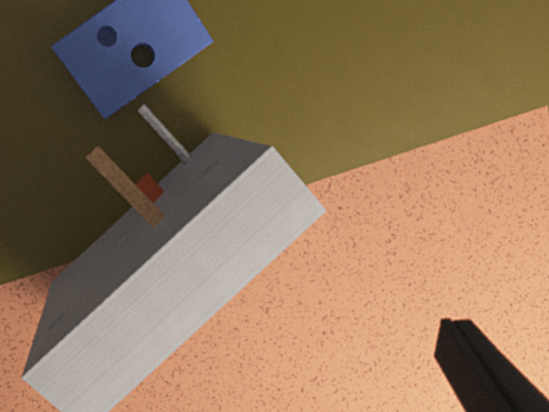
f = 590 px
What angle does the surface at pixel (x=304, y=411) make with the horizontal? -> Around 0°.
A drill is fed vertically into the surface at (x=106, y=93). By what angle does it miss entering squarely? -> Around 0°.
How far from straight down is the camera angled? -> Around 18°.
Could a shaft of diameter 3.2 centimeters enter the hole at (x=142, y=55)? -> No.
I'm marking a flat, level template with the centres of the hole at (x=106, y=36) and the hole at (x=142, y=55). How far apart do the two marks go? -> Around 2.4 centimeters.
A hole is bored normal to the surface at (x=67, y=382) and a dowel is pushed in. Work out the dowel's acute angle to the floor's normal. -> Around 0°.
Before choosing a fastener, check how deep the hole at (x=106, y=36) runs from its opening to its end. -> Around 0.8 centimeters.
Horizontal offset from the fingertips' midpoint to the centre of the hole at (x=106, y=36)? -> Around 9.1 centimeters.
